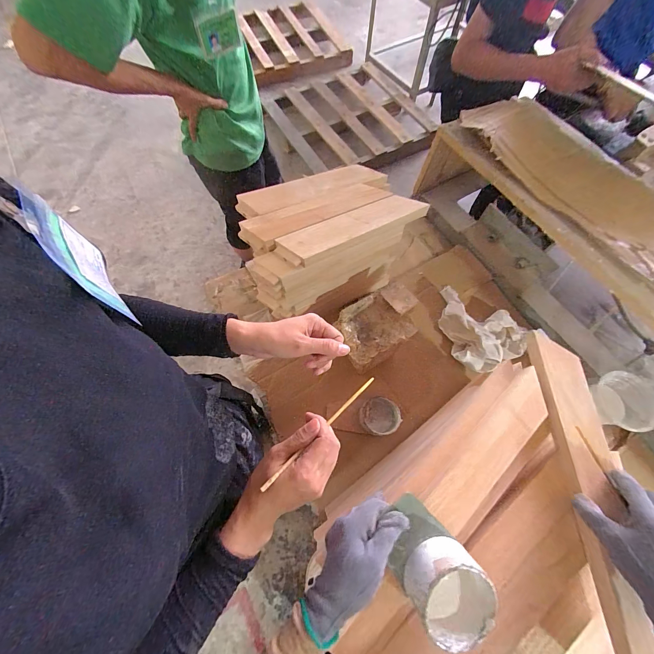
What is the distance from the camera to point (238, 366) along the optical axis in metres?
0.714

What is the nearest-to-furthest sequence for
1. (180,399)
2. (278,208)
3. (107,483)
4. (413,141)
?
(107,483) → (180,399) → (278,208) → (413,141)

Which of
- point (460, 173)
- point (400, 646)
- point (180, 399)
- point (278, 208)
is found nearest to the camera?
point (180, 399)

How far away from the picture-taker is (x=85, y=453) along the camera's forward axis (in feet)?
0.601

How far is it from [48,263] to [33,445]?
0.366 feet

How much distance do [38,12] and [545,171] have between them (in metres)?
1.111

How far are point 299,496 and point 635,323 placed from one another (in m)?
0.677

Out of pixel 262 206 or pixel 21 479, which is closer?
pixel 21 479

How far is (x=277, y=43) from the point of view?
81.43 inches

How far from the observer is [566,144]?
0.613m

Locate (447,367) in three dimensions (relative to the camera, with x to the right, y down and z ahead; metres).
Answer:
(0.297, 0.099, 0.713)

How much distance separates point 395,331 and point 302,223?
283 mm

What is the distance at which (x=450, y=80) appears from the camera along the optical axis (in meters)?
0.784

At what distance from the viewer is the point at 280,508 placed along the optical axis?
0.327m

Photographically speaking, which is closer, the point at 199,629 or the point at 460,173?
the point at 199,629

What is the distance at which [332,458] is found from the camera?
338mm

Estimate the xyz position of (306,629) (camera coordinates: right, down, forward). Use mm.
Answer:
(-20, 289, 278)

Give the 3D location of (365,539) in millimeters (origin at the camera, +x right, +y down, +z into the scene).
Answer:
(41, 228, 311)

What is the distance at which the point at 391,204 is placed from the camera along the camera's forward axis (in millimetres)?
549

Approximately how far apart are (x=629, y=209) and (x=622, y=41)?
565 millimetres

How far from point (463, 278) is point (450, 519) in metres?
0.592

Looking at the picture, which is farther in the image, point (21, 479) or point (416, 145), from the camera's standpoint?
point (416, 145)

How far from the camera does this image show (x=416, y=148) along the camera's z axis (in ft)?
5.355
